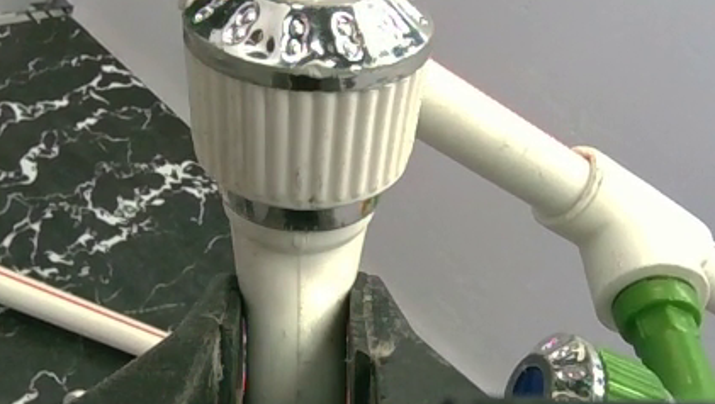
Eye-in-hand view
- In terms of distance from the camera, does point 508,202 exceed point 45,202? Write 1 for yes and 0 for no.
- 1
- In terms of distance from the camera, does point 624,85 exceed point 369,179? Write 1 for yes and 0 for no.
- 1
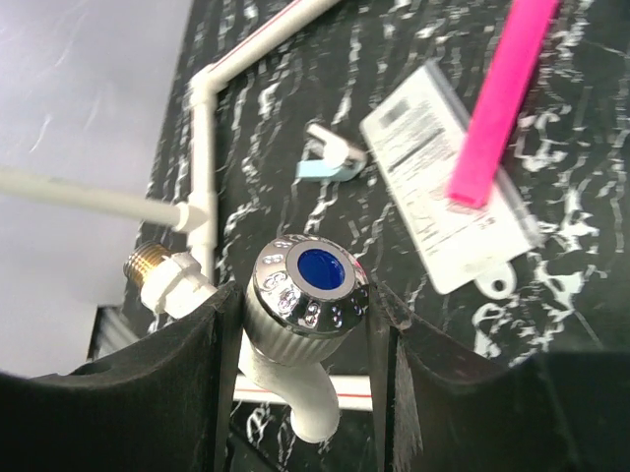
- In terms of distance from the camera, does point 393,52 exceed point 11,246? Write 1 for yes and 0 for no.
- 0
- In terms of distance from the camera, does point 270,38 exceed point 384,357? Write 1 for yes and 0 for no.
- 1
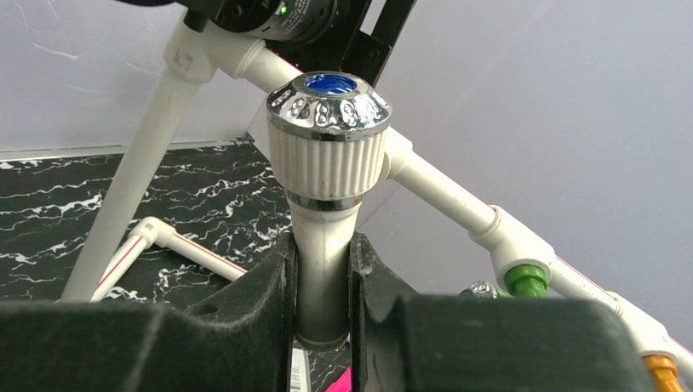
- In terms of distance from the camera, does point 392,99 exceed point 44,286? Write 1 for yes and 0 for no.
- 1
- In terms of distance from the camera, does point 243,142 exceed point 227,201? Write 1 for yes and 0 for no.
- 1
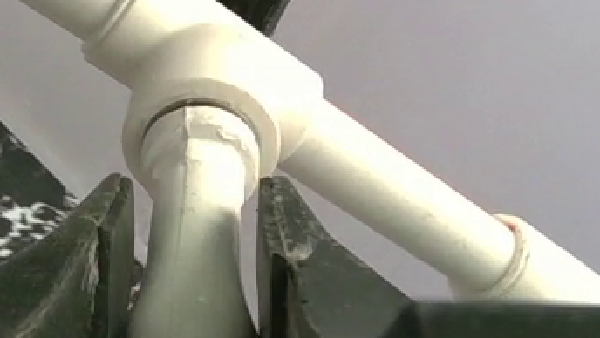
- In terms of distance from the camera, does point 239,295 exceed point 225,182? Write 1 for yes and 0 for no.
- 0
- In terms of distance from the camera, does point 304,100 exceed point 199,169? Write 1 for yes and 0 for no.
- 1
